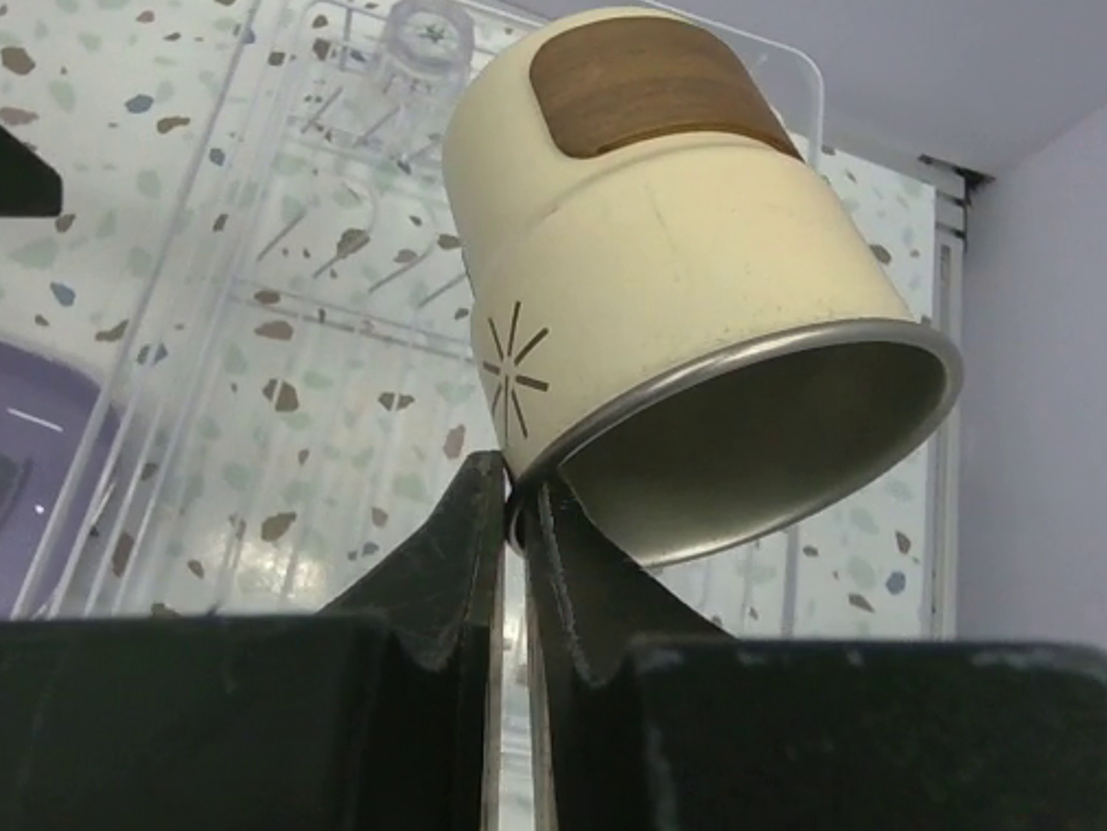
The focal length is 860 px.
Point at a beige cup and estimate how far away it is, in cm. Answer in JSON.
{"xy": [696, 346], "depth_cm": 11.3}
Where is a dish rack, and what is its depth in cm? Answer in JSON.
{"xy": [294, 392], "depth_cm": 47.1}
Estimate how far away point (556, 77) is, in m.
0.147
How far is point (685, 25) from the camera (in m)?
0.156
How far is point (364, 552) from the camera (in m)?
0.453
